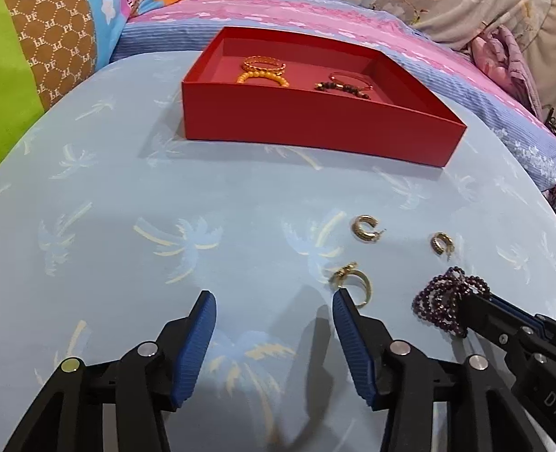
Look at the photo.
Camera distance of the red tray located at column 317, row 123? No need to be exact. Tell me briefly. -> Roughly 8 in from the viewpoint.
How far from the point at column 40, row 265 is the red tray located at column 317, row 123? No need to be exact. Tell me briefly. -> I'd say 8 in.
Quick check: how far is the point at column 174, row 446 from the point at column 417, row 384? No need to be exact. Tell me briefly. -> About 4 in.
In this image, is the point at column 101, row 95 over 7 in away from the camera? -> yep
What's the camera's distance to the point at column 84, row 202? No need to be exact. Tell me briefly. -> Close to 6 in.
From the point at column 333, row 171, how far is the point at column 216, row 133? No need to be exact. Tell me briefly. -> Looks like 4 in.
